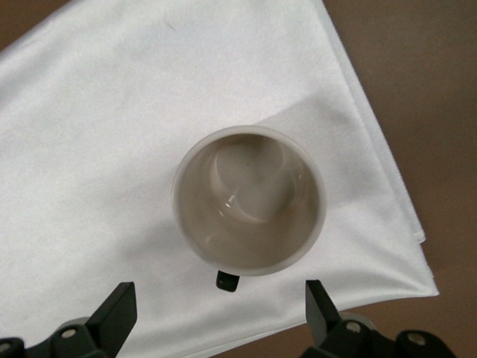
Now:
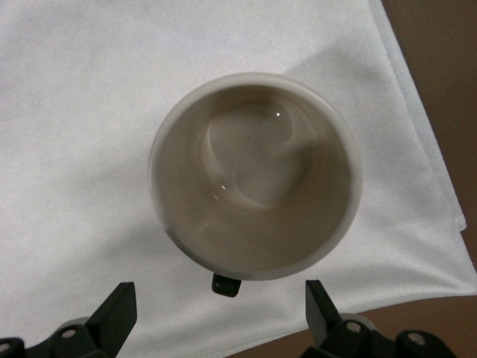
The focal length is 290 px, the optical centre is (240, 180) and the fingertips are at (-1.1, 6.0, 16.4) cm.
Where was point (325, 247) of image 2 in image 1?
[300, 252]
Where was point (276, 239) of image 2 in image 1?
[267, 245]
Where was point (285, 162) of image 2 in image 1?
[277, 185]
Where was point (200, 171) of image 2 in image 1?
[209, 191]
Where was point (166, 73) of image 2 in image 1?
[183, 112]
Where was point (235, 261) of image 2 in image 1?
[234, 260]
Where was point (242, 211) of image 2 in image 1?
[242, 223]
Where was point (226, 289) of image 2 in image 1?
[228, 285]
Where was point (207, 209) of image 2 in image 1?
[214, 222]
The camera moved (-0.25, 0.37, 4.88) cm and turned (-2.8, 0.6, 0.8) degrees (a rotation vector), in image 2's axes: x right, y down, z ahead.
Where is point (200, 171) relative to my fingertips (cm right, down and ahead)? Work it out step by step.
Match in image 1: (209, 191)
Lens distortion: small
Without the rotation = (209, 191) rotated by (2.8, -0.6, -0.8) degrees = (206, 177)
Parallax in x = 206 − 200 = 6 px, too small to triangulate
Depth ≈ 20.2 cm
Right of the camera = (x − centre x) × depth / focal length = (200 − 240) × 20.2 / 290 = -2.8 cm
Down from the camera = (y − centre y) × depth / focal length = (171 − 180) × 20.2 / 290 = -0.6 cm
From the fingertips = (right, down, depth) − fingertips = (-2.8, -0.6, 20.2) − (-1.1, 6.0, 16.4) = (-1.7, -6.6, 3.8) cm
Between the fingers? no
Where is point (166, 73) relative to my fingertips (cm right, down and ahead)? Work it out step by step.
Match in image 1: (183, 112)
Lens distortion: small
Without the rotation = (183, 112) rotated by (2.8, -0.6, -0.8) degrees = (178, 98)
Parallax in y = 98 − 73 = 25 px
Pixels from centre = 98 − 180 = -82 px
Depth = (focal length × move down − pixels from centre × move ahead) / parallax = (290 × 0.37 − (-82) × 4.88) / 25 = (107.3 − (-400.16)) / 25 = 507.46 / 25 = 20.3 cm
Right of the camera = (x − centre x) × depth / focal length = (166 − 240) × 20.3 / 290 = -5.2 cm
Down from the camera = (y − centre y) × depth / focal length = (73 − 180) × 20.3 / 290 = -7.5 cm
From the fingertips = (right, down, depth) − fingertips = (-5.2, -7.5, 20.3) − (-1.1, 6.0, 16.4) = (-4.1, -13.5, 3.9) cm
Between the fingers? no
